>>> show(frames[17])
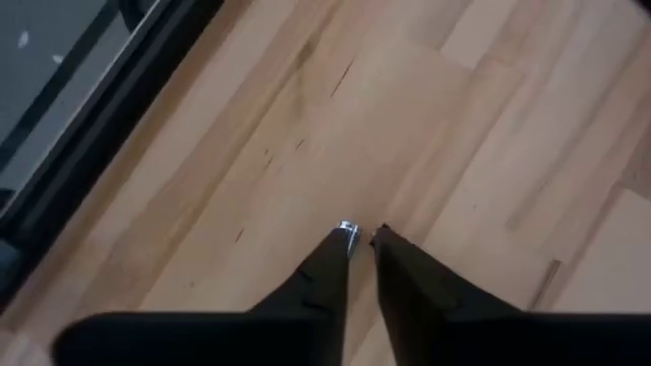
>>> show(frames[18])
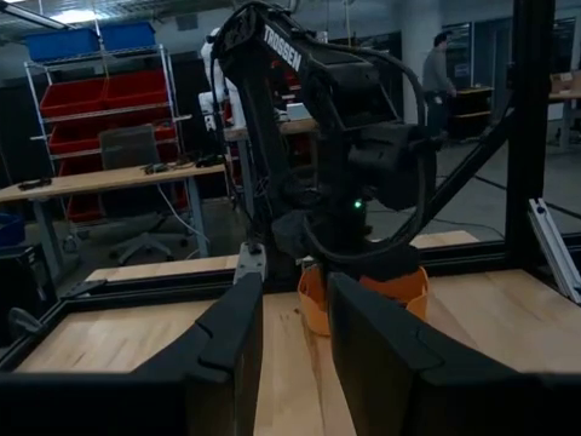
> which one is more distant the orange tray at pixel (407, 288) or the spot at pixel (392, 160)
The orange tray at pixel (407, 288)
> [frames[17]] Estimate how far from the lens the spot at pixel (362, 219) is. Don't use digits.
Eighteen centimetres
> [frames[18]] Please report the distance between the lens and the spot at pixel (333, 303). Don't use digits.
Ten centimetres
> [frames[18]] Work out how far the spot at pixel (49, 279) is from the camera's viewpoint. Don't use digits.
Two hundred twenty-eight centimetres
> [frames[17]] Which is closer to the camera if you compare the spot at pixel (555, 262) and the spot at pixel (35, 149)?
The spot at pixel (555, 262)
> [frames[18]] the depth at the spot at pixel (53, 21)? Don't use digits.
Three hundred forty-three centimetres
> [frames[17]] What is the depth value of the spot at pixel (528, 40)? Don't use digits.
Nineteen centimetres
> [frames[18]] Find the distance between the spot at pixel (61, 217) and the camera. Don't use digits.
Three hundred forty-five centimetres
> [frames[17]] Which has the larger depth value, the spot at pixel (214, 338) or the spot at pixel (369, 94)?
The spot at pixel (369, 94)
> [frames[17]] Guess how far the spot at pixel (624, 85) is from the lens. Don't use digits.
Eighteen centimetres
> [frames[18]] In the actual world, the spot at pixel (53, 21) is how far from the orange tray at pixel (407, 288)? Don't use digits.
Four hundred twenty centimetres
